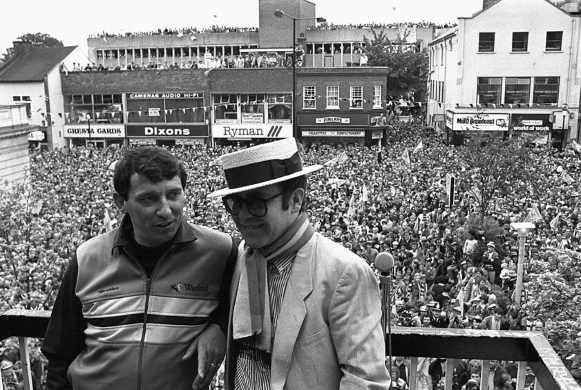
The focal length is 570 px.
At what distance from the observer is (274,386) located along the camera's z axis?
2.38m

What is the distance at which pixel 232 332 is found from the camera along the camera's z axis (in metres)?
2.57

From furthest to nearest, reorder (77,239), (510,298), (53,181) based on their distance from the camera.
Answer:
1. (53,181)
2. (77,239)
3. (510,298)

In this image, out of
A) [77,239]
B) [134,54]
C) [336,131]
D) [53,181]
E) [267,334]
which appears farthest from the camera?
[134,54]

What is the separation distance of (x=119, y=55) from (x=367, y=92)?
1527 inches

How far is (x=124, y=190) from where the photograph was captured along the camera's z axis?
9.35ft

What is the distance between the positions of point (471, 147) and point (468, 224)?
547 centimetres

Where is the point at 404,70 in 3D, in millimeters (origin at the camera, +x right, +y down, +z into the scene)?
(10604, -11536, 52812)

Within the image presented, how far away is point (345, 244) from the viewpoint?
45.7ft

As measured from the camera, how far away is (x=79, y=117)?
42188 mm

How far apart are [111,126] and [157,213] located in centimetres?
4099

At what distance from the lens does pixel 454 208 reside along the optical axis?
19.1 metres

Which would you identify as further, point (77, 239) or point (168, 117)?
point (168, 117)

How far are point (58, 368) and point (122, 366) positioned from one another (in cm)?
36

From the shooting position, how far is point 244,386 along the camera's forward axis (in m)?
2.55

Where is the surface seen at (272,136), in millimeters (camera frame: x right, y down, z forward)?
(-1252, -4068, 39562)

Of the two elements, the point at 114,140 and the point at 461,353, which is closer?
the point at 461,353

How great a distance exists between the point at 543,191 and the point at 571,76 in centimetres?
1976

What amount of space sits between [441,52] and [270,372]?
46102mm

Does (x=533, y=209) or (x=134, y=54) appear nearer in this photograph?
(x=533, y=209)

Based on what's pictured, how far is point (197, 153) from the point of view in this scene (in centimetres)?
3069

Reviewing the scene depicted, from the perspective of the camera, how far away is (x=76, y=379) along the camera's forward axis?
2738 millimetres

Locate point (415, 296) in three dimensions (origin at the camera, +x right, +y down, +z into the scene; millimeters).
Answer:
(2466, 1996, 11195)
